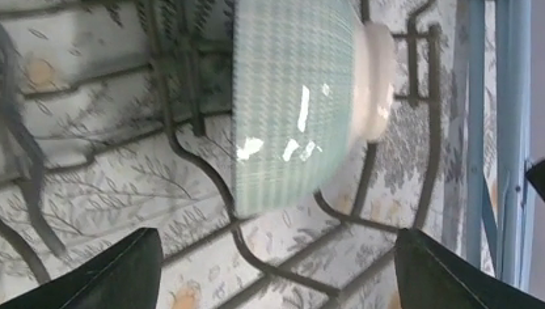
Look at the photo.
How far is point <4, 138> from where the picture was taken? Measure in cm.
about 20.6 cm

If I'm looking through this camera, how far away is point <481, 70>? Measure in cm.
about 47.7 cm

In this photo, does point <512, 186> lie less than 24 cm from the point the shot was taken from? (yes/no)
no

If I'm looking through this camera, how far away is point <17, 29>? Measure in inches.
about 8.0 in

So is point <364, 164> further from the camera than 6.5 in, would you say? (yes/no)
yes

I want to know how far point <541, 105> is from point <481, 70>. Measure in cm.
about 22.7 cm

